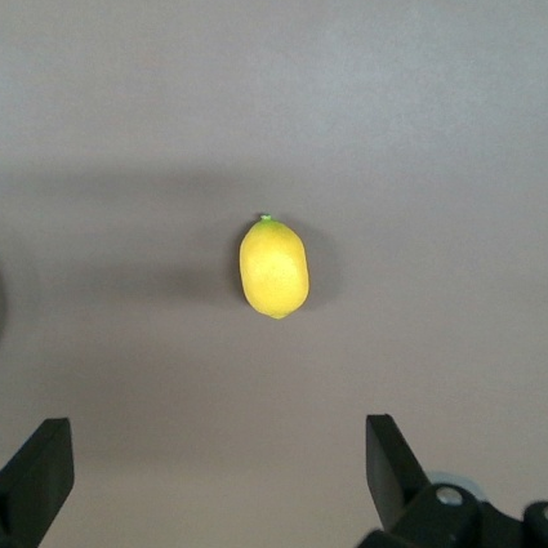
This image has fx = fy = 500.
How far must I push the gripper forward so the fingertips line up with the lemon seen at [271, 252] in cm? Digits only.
25.9
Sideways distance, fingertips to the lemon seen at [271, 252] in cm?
right: 2.9
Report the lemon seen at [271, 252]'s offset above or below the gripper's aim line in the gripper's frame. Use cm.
up: 2.0
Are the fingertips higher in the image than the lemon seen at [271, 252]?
no
